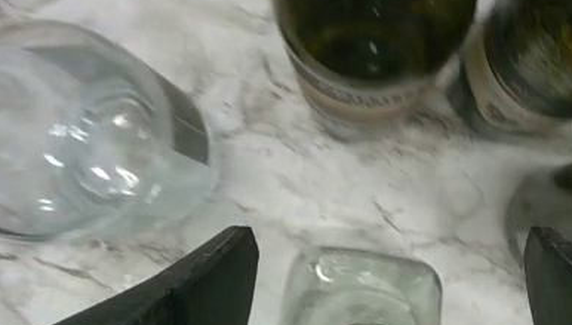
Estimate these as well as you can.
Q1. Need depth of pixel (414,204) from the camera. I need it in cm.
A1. Approx. 39.7 centimeters.

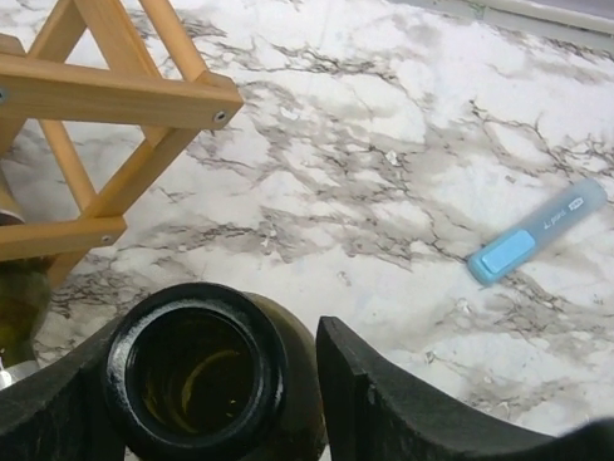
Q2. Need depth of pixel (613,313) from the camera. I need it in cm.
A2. Approx. 40.6 centimeters.

